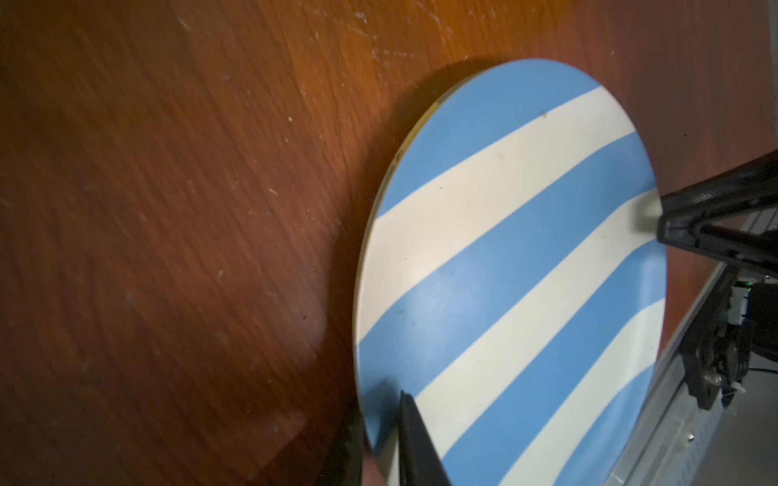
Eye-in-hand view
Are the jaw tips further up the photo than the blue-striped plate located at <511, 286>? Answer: no
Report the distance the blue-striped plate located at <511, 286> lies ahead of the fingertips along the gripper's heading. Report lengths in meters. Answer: 0.043 meters
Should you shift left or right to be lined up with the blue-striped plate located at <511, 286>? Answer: right
